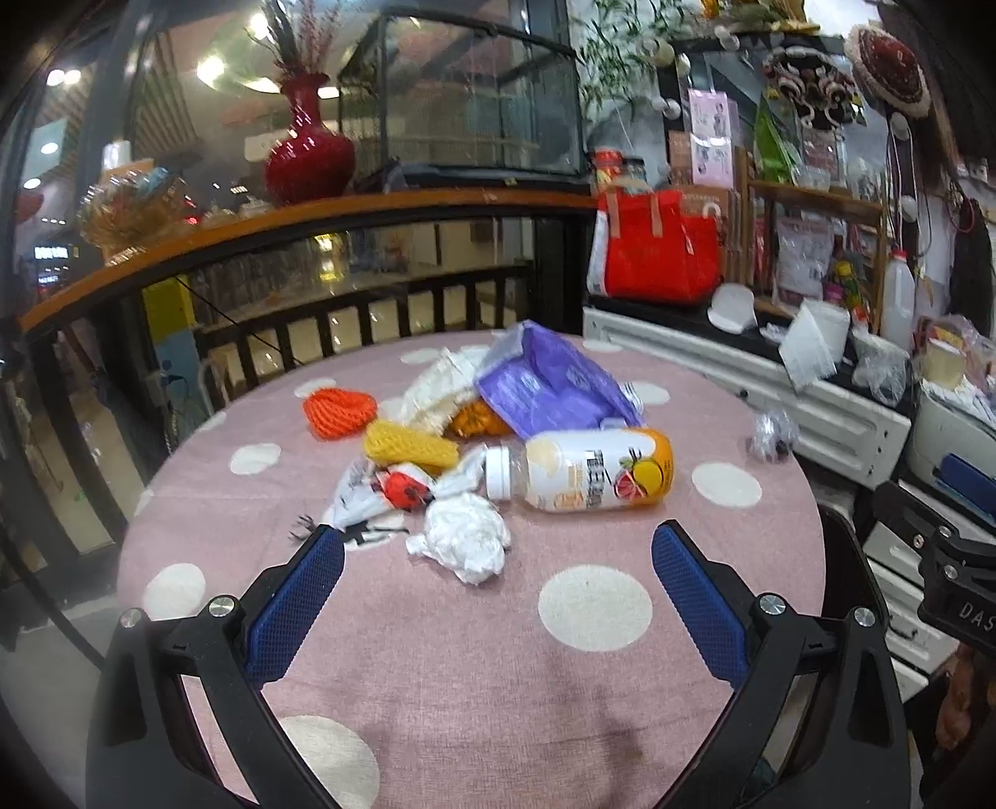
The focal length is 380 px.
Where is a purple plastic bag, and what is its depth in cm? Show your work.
Location: (548, 386)
Edge pixels: (514, 433), (592, 361)
Apparent size = √((592 − 514)² + (433 − 361)²) = 106 px
Actual size ≈ 9.9 cm
Depth = focal length × actual size / apparent size = 380 × 9.9 / 106 = 35.5 cm
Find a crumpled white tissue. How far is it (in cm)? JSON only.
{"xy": [464, 539], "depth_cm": 22.5}
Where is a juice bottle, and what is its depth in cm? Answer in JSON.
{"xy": [586, 470], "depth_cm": 25.6}
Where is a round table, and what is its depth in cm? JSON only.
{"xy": [474, 673], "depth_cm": 17.2}
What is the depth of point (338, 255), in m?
1.111
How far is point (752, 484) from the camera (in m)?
0.294
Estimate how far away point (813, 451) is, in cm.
51.6
